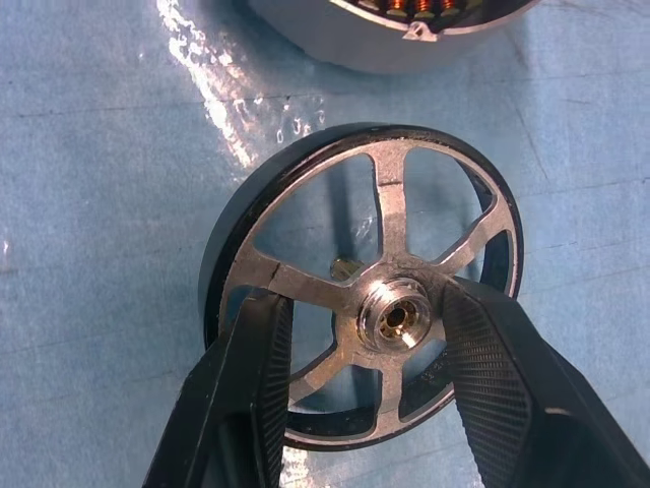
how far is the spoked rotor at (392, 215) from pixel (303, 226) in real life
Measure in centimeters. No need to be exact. approximately 4cm
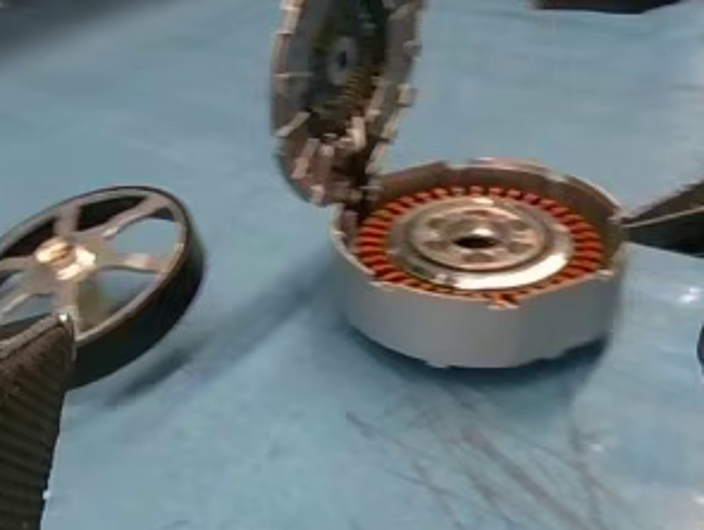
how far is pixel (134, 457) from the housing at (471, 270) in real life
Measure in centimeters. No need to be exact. approximately 12cm
